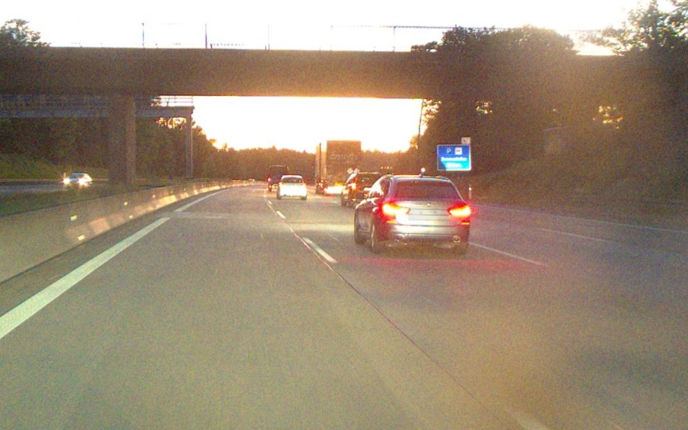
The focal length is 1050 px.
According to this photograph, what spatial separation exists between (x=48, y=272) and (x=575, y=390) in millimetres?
9238

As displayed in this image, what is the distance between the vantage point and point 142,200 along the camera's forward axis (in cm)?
3697

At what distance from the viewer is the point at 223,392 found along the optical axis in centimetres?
711

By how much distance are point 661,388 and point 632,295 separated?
240 inches

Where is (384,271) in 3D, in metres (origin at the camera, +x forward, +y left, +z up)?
(16.00, -0.59, -0.80)

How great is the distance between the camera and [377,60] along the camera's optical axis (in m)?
44.4

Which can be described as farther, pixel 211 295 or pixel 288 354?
pixel 211 295

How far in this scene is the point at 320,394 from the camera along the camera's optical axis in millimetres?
7131

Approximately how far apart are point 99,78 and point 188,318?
35.5 metres

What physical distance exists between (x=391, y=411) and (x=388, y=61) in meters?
38.4

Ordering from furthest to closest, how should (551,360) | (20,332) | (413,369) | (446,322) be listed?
(446,322) → (20,332) → (551,360) → (413,369)

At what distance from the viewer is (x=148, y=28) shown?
1692 inches

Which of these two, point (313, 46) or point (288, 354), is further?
point (313, 46)

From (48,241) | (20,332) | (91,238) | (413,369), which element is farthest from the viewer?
(91,238)

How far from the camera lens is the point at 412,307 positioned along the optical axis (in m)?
11.7

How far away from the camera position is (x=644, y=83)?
46484 mm

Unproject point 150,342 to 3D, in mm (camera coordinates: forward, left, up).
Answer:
(9084, 1689, -1063)

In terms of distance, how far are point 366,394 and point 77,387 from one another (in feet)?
6.50

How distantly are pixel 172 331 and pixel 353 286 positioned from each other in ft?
14.9

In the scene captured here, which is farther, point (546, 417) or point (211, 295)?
point (211, 295)

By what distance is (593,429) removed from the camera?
21.1ft

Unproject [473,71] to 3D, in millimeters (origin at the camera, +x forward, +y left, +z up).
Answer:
(45858, -5581, 5948)

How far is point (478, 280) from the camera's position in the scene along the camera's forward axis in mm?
15132
